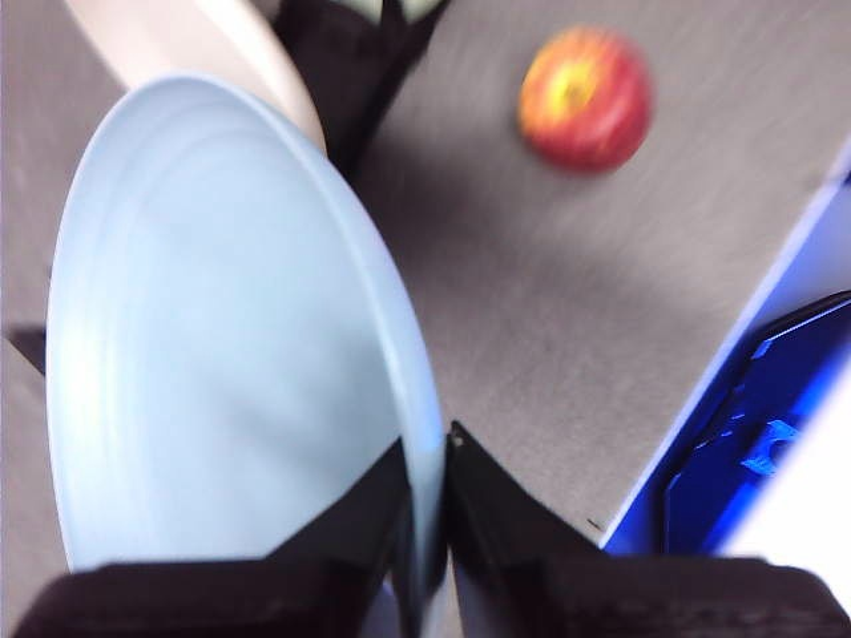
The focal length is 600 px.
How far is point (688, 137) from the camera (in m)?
0.350
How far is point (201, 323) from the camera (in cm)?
21.0
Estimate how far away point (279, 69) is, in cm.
27.8
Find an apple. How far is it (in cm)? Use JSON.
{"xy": [587, 93], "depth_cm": 31.1}
